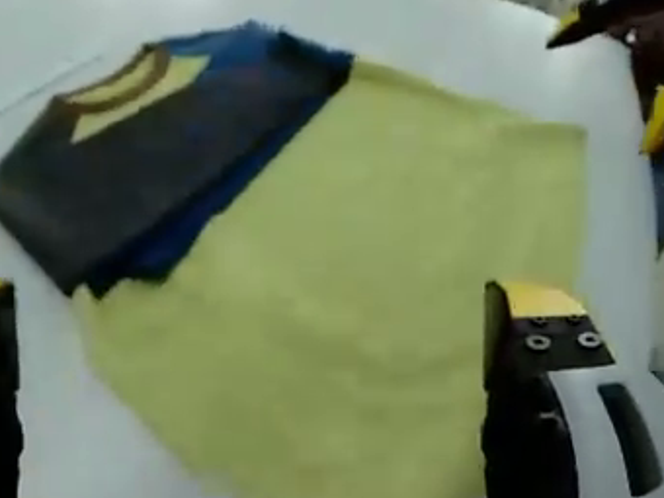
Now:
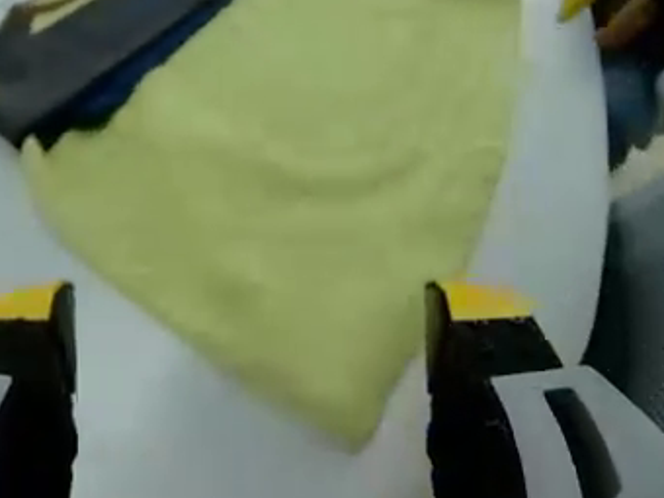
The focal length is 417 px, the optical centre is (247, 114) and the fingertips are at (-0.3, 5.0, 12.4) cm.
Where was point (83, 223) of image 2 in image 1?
[145, 393]
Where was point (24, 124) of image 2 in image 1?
[74, 269]
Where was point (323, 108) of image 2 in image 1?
[396, 281]
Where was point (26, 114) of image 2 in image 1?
[76, 255]
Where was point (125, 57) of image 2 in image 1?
[187, 198]
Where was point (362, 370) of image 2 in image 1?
out of view
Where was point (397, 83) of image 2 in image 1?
[470, 251]
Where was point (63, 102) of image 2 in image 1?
[119, 247]
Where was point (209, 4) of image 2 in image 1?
[274, 136]
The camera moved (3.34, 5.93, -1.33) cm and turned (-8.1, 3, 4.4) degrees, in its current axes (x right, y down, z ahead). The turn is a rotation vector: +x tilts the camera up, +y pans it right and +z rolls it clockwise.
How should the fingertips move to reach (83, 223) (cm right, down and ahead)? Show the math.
Match in image 1: (145, 393)
Lens distortion: too large to triangulate
Depth ≈ 19.3 cm
Right of the camera ≈ -8.3 cm
Down from the camera ≈ 5.5 cm
Offset = (right, down, depth) − fingertips = (-8.3, 5.5, 19.3) − (-0.3, 5.0, 12.4) = (-8.0, 0.5, 6.9) cm
Between the fingers? no
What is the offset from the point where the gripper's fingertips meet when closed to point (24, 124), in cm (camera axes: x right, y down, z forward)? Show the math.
Match in image 1: (74, 269)
Lens distortion: too large to triangulate
Depth ≈ 23.3 cm
Right of the camera ≈ -13.9 cm
Down from the camera ≈ 0.6 cm
Offset = (right, down, depth) − fingertips = (-13.9, 0.6, 23.3) − (-0.3, 5.0, 12.4) = (-13.6, -4.4, 10.9) cm
Between the fingers? no
